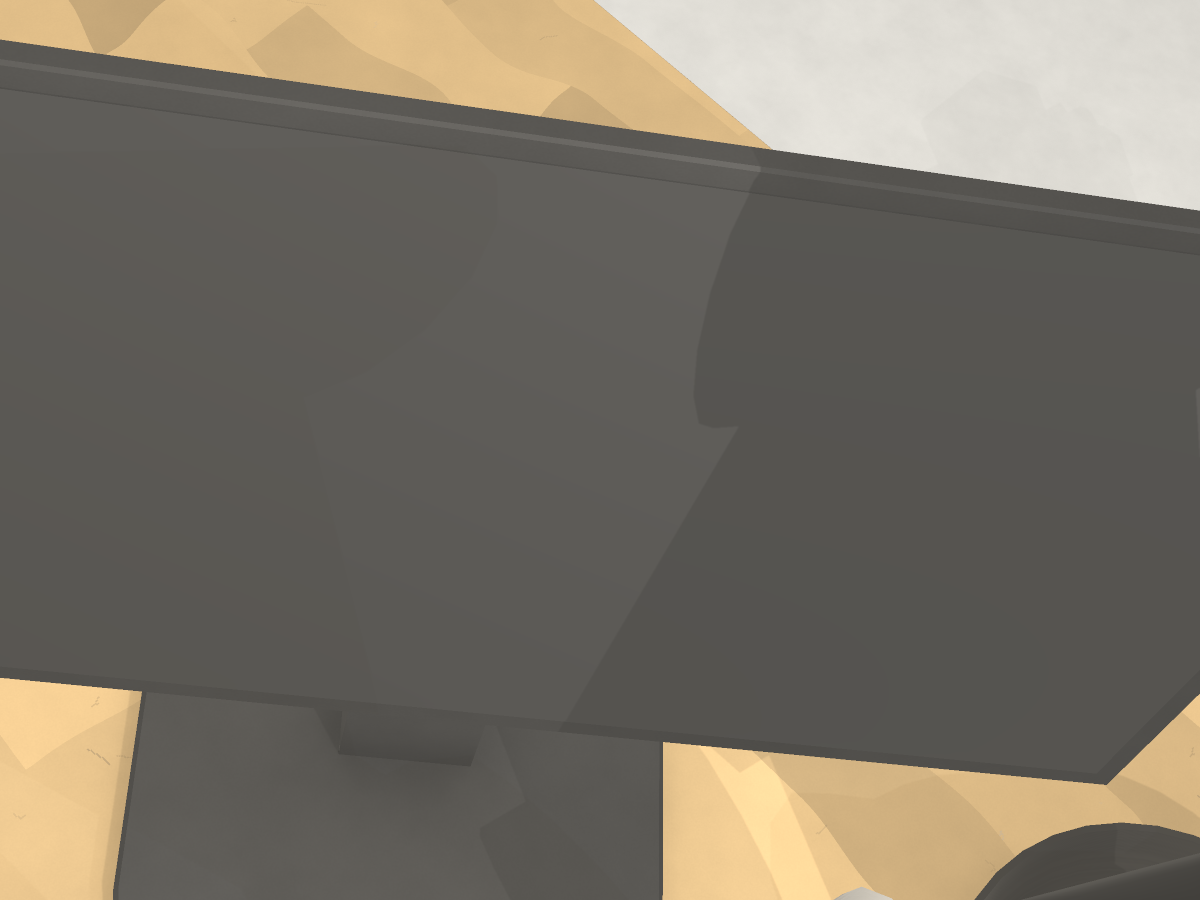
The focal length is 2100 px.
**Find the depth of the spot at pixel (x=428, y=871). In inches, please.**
33.4 inches

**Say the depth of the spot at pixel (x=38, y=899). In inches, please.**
32.4 inches

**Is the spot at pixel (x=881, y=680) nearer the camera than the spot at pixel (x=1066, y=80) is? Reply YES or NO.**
YES

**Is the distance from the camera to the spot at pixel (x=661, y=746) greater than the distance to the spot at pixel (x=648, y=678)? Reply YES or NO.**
YES

